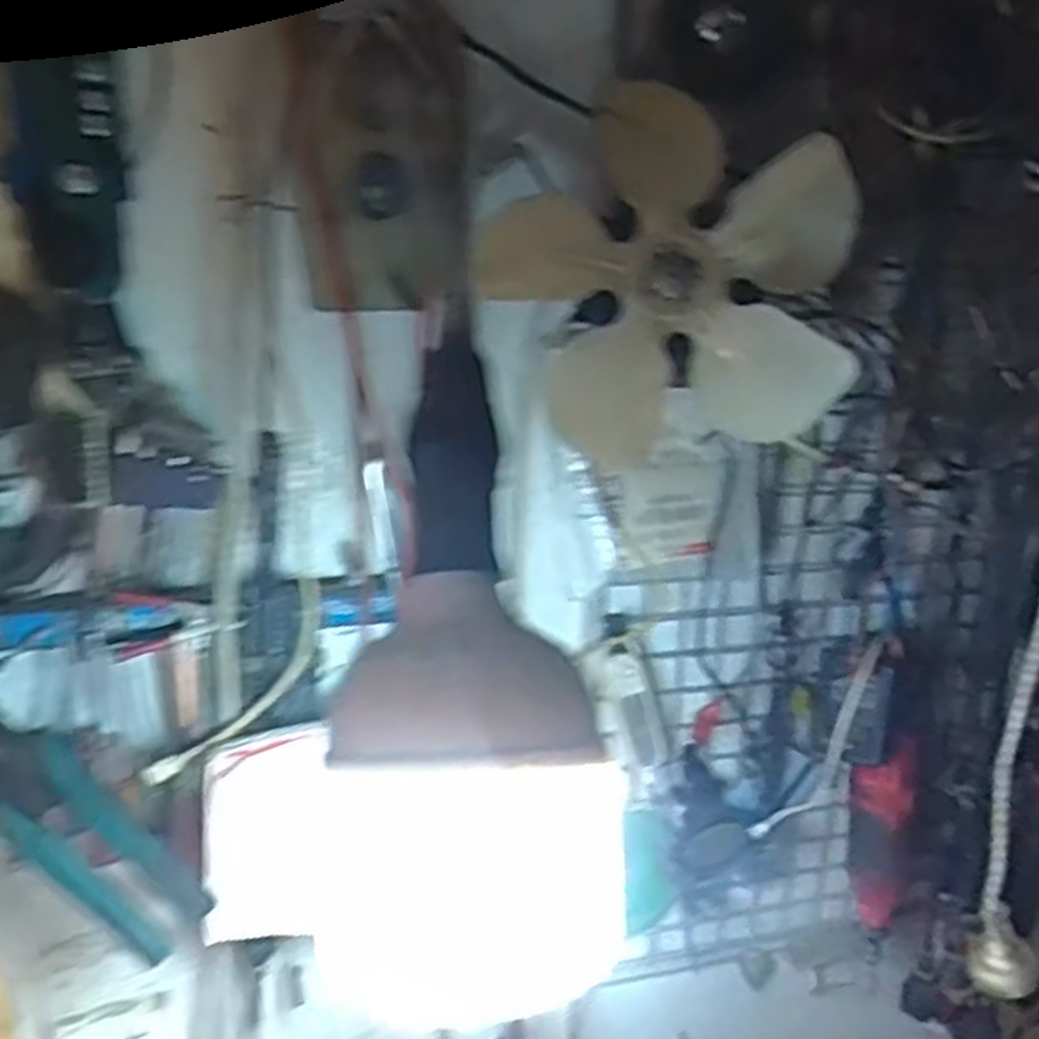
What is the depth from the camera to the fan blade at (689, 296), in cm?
51.9
